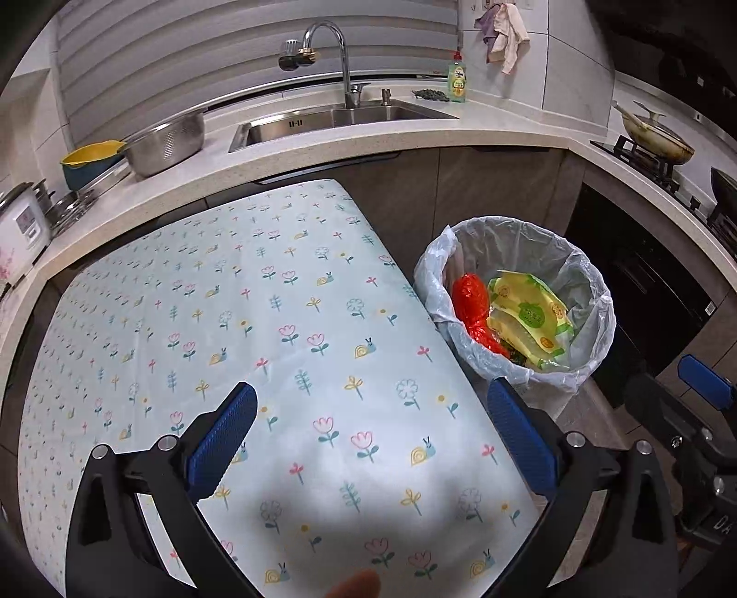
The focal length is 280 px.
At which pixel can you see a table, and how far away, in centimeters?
[286, 322], 26.0 centimeters

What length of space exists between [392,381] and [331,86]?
1.062 metres

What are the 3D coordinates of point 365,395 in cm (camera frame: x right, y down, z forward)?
(-0.4, 7.3, 20.7)

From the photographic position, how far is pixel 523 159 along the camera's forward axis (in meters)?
0.649

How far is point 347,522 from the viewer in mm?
142

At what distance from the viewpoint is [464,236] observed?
355mm

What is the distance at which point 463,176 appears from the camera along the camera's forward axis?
2.076 ft

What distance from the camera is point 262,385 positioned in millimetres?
215

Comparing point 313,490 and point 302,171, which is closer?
point 313,490

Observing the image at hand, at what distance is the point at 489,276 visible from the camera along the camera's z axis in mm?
436

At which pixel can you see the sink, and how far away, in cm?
(341,117), 83.4 cm

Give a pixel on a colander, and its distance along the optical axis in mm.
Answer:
(166,143), 470 mm

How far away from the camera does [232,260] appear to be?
334mm

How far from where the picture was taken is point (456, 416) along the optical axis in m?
0.189

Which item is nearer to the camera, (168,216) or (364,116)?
(168,216)

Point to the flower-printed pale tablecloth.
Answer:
(258, 322)

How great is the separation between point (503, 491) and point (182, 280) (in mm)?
412

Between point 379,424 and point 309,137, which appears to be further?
point 309,137

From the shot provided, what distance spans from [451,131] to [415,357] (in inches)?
20.68

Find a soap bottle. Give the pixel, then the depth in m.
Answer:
(457, 78), 0.795 m

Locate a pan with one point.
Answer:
(659, 134)

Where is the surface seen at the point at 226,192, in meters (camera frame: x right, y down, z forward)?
(-0.270, -0.200, 0.461)

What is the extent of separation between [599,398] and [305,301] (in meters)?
1.171
